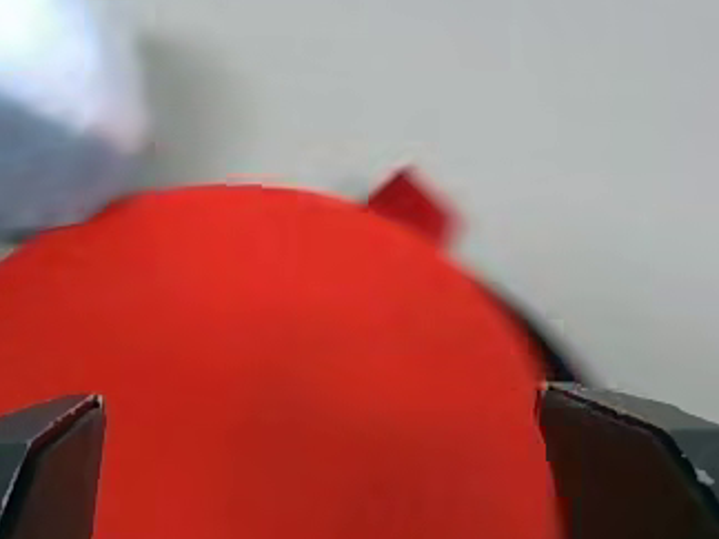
how much further back is point (x=302, y=138) compared to point (x=83, y=49)
=> 4.6 centimeters
Straight-line distance, point (x=562, y=438) to point (x=444, y=245)?
=> 11.6 centimeters
depth from camera for point (x=444, y=245)
=> 21.6 centimeters
what depth is point (x=582, y=364) at
=> 19.9 centimeters
Can you estimate how far point (x=83, y=49) is from point (x=32, y=455)?
=> 14.1 centimeters
